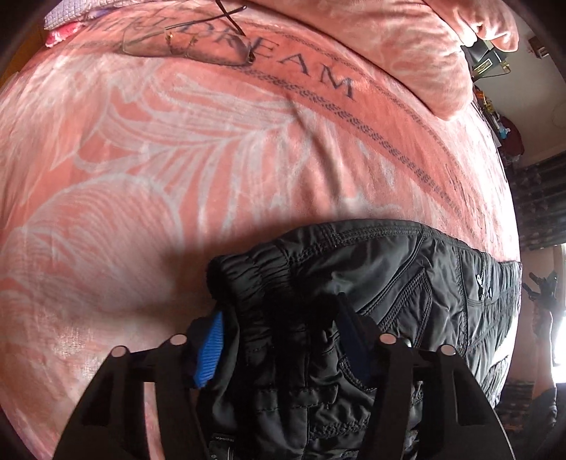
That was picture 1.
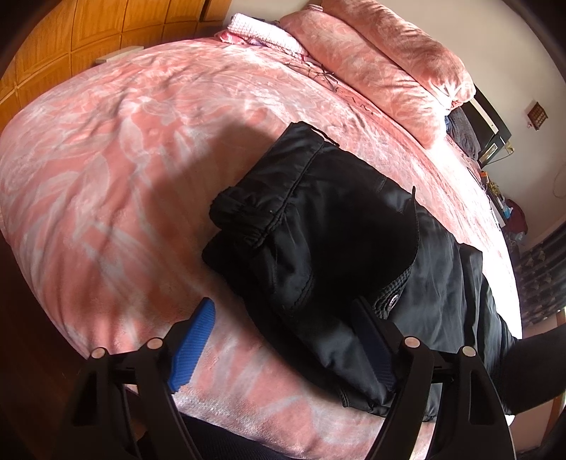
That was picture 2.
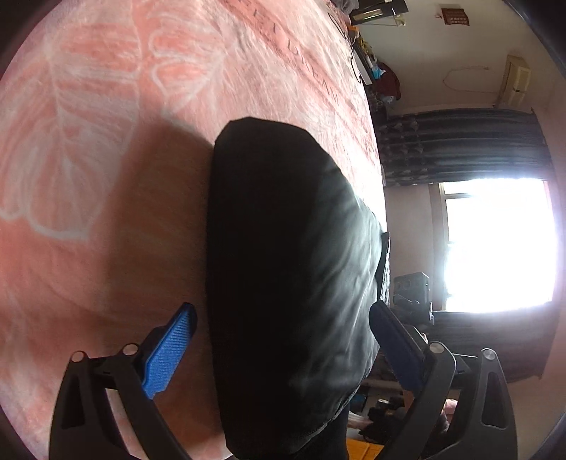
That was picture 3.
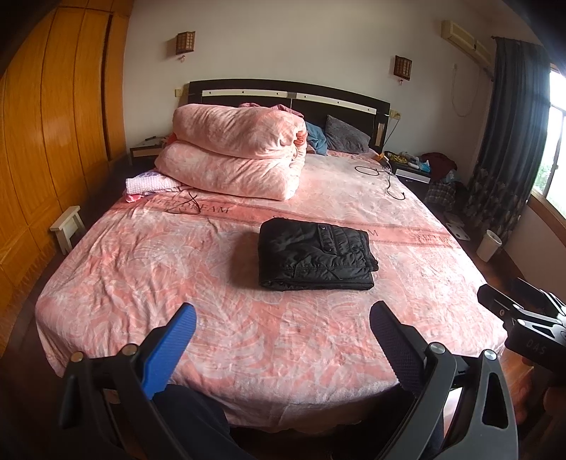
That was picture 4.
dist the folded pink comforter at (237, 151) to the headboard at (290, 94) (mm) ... 1279
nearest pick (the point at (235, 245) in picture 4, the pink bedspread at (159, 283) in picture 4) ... pink bedspread at (159, 283) in picture 4
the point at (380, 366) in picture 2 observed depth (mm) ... 71
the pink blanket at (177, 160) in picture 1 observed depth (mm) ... 112
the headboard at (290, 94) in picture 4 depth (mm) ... 1634
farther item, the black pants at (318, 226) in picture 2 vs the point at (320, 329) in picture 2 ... black pants at (318, 226) in picture 2
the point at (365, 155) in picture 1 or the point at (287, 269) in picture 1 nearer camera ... point at (287, 269) in picture 1
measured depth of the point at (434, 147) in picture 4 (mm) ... 1890
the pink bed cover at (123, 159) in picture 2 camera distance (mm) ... 141
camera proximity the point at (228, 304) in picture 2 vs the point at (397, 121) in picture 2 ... point at (228, 304) in picture 2
